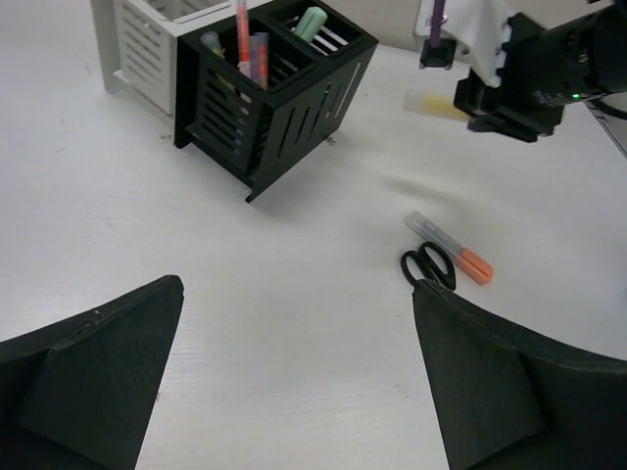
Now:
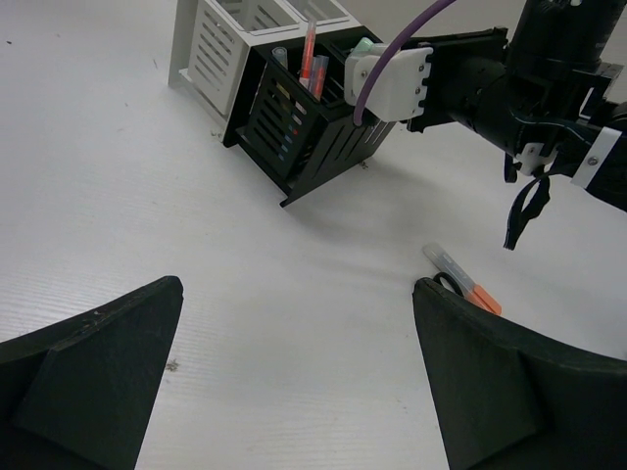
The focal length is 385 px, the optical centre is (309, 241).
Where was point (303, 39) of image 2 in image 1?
[234, 18]
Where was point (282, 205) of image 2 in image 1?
[248, 200]
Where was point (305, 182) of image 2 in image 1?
[267, 173]
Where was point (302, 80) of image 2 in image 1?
[242, 65]
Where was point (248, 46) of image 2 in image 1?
[174, 37]
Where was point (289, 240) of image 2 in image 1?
[260, 237]
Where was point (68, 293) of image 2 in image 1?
hidden
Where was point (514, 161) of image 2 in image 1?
moved
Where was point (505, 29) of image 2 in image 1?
moved
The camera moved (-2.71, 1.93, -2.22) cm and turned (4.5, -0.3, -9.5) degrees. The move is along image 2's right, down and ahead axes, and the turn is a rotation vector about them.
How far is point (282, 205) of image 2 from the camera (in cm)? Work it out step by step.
In image 1: (248, 200)
Lens distortion: small
With the camera's turn undone = (248, 200) rotated by (-4.5, 0.3, 9.5) degrees = (255, 221)
Disparity in x = 255 - 282 = -27 px
Pixels from centre = 255 - 309 = -54 px
Depth = (focal length × move right - pixels from centre × move ahead) / disparity = (385 × (-2.71) - (-54) × (-2.22)) / (-27) = (-1043.35 - 119.88) / (-27) = -1163.23 / (-27) = 43.1 cm
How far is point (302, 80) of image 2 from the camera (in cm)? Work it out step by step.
In image 1: (242, 65)
Lens distortion: small
With the camera's turn undone = (242, 65) rotated by (-4.5, 0.3, 9.5) degrees = (273, 92)
Disparity in x = 273 - 302 = -29 px
Pixels from centre = 273 - 309 = -36 px
Depth = (focal length × move right - pixels from centre × move ahead) / disparity = (385 × (-2.71) - (-36) × (-2.22)) / (-29) = (-1043.35 - 79.92) / (-29) = -1123.27 / (-29) = 38.7 cm
